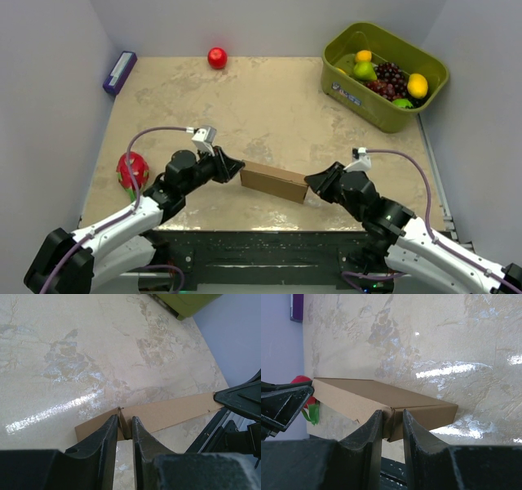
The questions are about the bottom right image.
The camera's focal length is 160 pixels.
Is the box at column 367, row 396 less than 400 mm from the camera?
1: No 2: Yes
2
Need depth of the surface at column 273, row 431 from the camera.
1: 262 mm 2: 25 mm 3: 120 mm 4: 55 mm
1
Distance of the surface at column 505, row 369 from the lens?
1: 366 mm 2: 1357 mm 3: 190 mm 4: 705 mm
3
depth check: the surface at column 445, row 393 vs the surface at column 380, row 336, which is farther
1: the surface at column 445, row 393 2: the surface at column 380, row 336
2
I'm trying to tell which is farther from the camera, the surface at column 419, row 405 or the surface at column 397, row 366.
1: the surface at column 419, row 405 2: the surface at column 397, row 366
2
